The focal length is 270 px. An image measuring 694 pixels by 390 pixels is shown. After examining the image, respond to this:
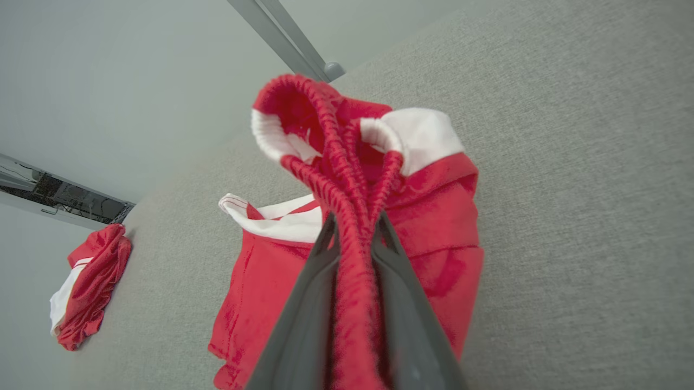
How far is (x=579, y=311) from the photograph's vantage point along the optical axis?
12.7cm

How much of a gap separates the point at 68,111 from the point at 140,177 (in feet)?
1.026

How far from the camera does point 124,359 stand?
326 mm

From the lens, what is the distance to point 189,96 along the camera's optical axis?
0.678 metres

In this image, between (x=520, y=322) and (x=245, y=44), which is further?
(x=245, y=44)

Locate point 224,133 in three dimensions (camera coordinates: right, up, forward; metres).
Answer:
(-0.362, 0.178, 0.792)

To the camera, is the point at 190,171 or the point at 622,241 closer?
the point at 622,241

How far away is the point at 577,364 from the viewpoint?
0.120 m

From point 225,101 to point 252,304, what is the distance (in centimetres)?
63.3

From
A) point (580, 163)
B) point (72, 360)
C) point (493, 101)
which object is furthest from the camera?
point (72, 360)

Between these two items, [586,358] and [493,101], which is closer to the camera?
[586,358]

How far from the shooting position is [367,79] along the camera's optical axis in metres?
0.305

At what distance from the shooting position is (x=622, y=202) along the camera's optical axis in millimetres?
134

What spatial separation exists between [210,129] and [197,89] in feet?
0.454

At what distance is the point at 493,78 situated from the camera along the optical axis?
209mm

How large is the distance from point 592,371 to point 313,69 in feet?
2.190

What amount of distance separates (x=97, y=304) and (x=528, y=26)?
67.3 centimetres

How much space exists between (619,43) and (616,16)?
0.098 ft

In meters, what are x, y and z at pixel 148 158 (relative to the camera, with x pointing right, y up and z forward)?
(-0.652, 0.115, 0.868)

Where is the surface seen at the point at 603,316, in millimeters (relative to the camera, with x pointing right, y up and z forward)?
(123, -59, 122)

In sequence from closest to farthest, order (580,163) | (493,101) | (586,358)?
1. (586,358)
2. (580,163)
3. (493,101)

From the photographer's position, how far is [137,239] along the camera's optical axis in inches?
18.02

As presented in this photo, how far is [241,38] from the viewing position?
564 mm
